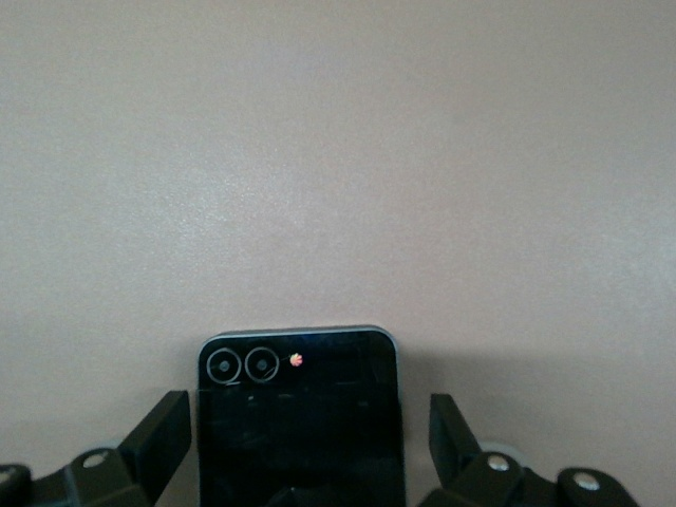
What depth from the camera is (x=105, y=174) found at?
0.549 ft

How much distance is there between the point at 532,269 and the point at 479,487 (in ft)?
0.33

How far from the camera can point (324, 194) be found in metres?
0.17

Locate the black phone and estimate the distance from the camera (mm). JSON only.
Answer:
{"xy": [301, 413], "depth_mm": 150}

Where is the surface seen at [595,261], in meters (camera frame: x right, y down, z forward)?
(0.106, 0.003, 0.169)

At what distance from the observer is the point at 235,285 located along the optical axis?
0.16 m

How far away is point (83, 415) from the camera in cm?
15.6

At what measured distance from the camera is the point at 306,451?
149mm

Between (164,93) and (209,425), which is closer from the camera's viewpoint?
(209,425)

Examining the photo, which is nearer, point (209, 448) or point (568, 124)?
point (209, 448)

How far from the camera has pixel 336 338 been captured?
154 millimetres

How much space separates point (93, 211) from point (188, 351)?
2.72 inches

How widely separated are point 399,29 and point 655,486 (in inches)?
8.45

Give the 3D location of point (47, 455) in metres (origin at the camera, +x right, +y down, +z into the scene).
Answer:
(-0.112, 0.076, 0.154)

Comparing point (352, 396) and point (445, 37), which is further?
point (445, 37)

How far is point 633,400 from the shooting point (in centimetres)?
16.3

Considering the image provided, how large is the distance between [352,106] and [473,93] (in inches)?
2.09

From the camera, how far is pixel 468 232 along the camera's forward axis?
16.9 centimetres
